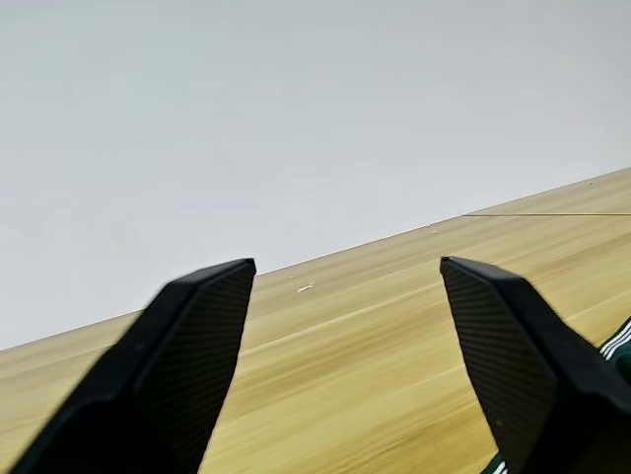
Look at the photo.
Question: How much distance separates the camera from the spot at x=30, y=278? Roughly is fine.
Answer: 49 centimeters

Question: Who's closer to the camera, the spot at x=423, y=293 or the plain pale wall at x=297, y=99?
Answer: The spot at x=423, y=293

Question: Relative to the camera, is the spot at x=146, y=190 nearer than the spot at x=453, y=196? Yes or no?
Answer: Yes

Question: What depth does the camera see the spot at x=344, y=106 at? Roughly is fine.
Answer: 55 centimeters

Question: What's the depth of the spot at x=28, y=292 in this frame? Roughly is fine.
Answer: 49 centimeters

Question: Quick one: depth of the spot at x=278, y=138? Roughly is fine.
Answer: 54 centimeters

